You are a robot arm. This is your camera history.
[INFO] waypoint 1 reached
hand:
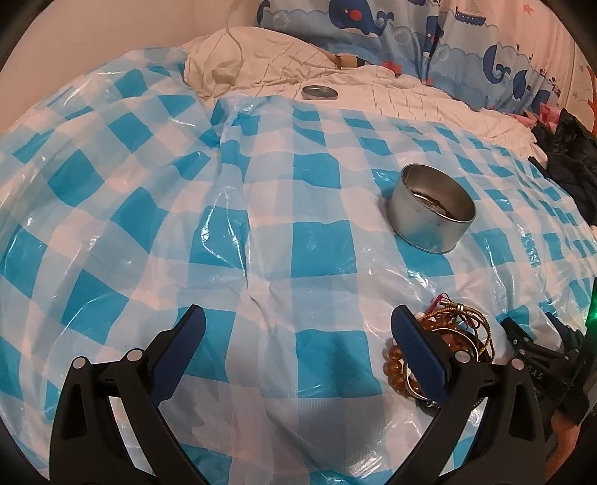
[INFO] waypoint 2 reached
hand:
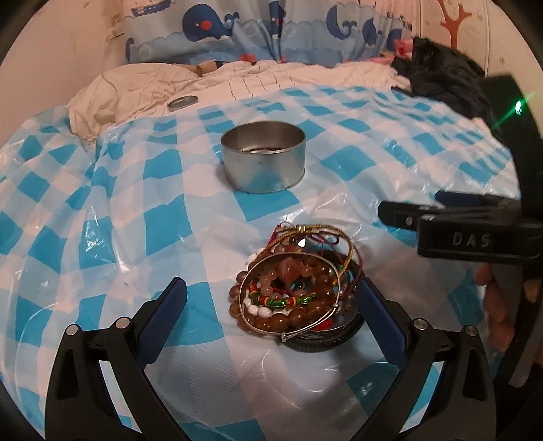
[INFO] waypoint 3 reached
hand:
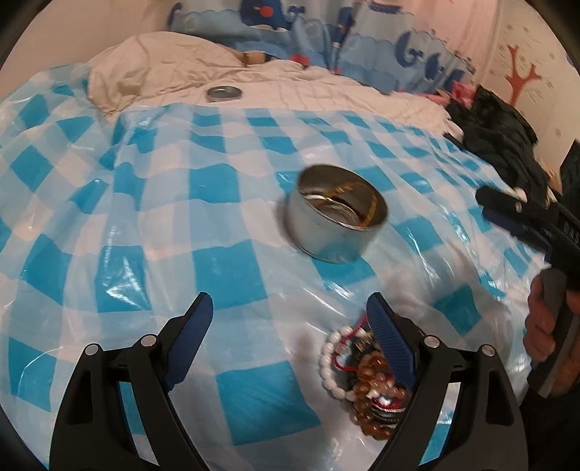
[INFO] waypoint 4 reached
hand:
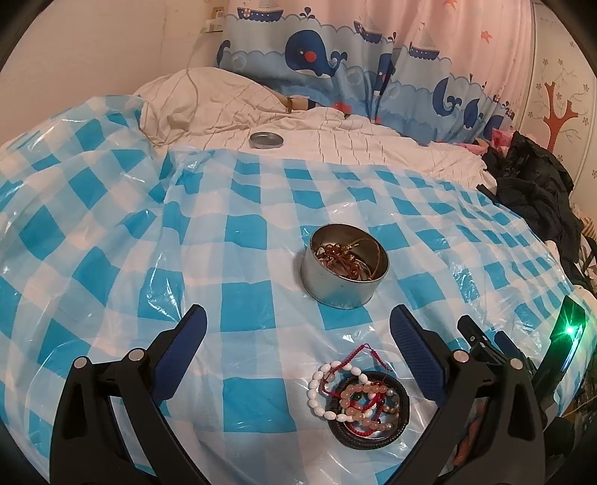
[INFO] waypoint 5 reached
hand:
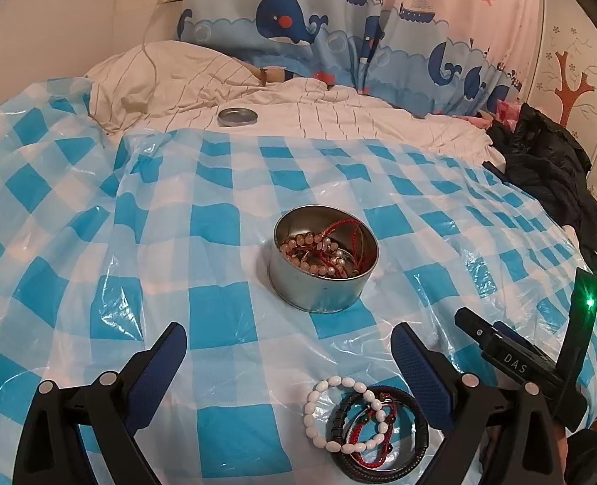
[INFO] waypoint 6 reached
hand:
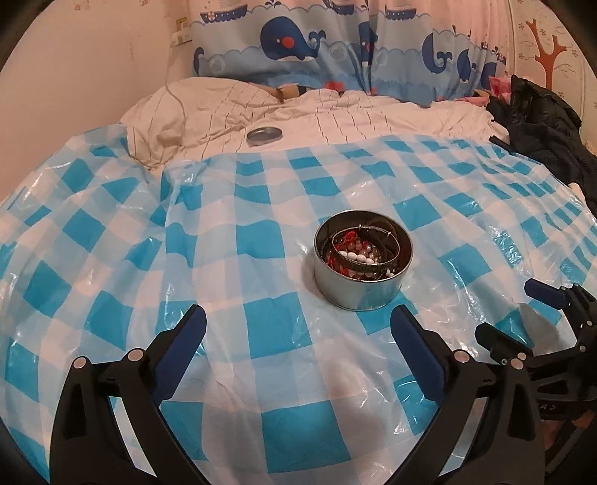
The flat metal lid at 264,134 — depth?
Around 59.2 centimeters.
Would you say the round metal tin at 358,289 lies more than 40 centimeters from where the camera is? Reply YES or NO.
NO.
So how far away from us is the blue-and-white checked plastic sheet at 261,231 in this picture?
Around 27.3 centimeters.
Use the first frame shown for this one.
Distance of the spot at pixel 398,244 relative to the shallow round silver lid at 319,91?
Around 54.1 centimeters.
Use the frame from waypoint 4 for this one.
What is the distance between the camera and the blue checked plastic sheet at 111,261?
Around 21.6 centimeters.
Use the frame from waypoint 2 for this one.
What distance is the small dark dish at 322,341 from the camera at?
Around 10.6 centimeters.
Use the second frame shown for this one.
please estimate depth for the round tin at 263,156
Around 19.4 centimeters.
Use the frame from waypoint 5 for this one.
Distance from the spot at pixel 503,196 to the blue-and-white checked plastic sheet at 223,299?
Around 75.0 centimeters.
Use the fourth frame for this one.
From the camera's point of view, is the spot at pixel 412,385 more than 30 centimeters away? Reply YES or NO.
NO.
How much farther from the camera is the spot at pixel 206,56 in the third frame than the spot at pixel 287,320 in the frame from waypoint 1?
44.8 centimeters.
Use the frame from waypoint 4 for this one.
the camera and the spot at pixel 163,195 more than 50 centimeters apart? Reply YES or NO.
NO.
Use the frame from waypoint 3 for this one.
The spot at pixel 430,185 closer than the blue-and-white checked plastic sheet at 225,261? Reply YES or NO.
NO.
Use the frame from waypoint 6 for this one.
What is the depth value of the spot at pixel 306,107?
Around 70.1 centimeters.
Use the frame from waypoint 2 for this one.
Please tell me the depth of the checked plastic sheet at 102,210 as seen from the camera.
Around 18.9 centimeters.
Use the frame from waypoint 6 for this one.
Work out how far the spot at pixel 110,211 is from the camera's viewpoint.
Around 26.6 centimeters.
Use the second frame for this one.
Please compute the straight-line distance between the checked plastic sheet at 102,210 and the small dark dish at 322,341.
Around 25.7 centimeters.
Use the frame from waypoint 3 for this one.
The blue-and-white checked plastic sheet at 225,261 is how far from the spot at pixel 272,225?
Around 6.1 centimeters.
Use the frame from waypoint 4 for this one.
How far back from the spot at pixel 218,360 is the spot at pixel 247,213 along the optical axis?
Around 14.0 centimeters.
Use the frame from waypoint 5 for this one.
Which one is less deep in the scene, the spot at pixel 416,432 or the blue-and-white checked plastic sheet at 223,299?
The spot at pixel 416,432.
